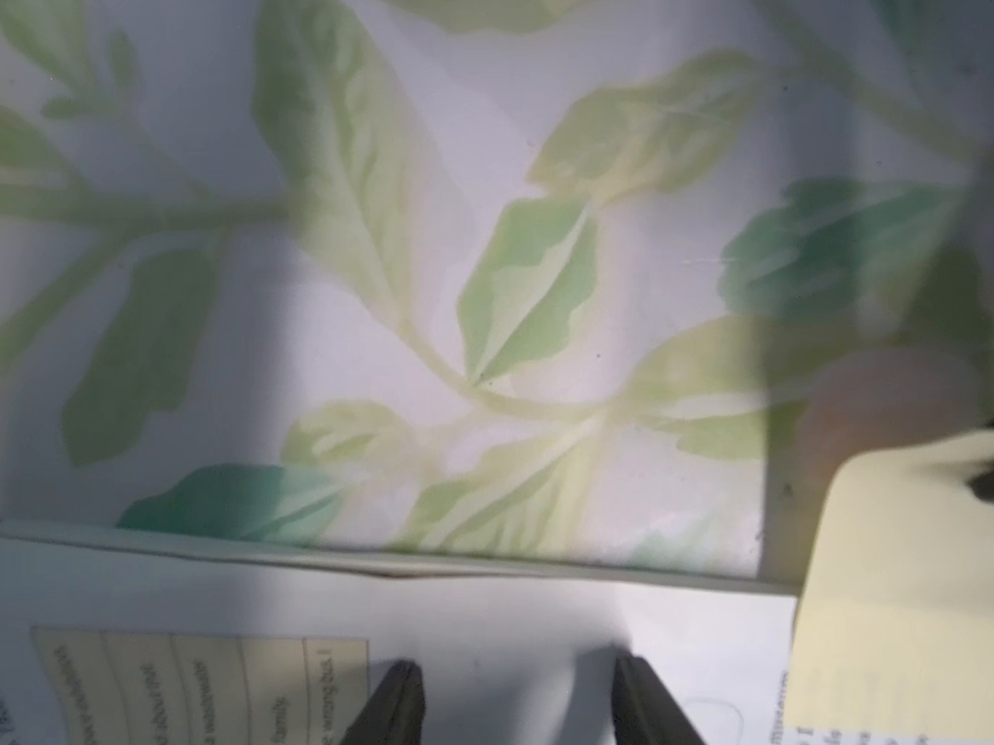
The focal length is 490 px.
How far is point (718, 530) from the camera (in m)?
0.096
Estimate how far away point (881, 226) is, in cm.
9.4
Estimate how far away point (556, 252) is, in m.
0.092
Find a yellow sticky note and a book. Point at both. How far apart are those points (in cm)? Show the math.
Yellow sticky note: pixel (928, 621), depth ~ 9.5 cm
Book: pixel (56, 660), depth ~ 9.3 cm
Offset in the image plane ~ 16.9 cm
Depth offset = 9.5 - 9.3 = 0.2 cm
Total distance = sqrt(offset in the image plane**2 + depth offset**2) = sqrt(16.9**2 + 0.2**2) = 16.9 cm
